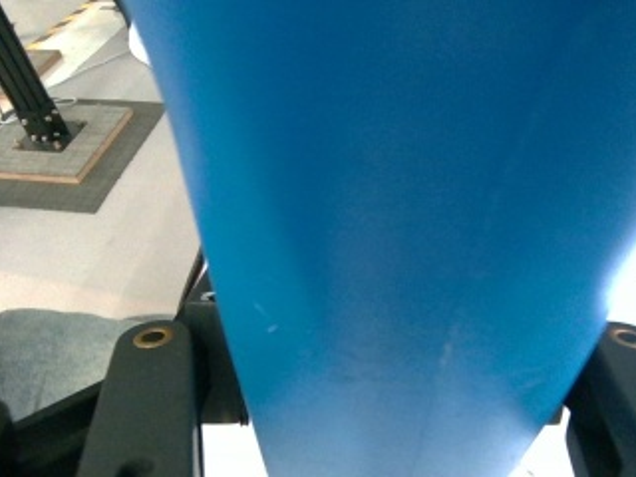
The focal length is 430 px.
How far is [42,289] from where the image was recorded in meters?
1.052

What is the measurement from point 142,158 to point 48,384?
120.5cm

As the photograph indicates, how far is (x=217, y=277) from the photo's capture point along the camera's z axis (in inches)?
2.30

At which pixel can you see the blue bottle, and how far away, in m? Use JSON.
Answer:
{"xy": [400, 199], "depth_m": 0.042}

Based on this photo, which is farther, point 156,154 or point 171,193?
point 156,154

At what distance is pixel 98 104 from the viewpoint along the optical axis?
1.612 meters

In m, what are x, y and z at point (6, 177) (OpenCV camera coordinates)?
(-0.970, -0.190, 1.351)

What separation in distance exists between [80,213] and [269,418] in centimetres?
133.9

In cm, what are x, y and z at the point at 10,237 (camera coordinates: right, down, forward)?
(-83.6, -0.3, 118.0)

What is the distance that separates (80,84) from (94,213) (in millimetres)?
831

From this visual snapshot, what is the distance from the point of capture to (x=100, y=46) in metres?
1.997

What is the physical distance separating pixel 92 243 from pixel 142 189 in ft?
0.734

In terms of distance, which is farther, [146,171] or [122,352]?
[146,171]

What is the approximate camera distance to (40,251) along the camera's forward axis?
3.732 ft

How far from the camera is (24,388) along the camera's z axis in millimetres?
308

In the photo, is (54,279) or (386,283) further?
(54,279)

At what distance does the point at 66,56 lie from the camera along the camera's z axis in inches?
76.03

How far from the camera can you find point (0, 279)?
1.082 metres
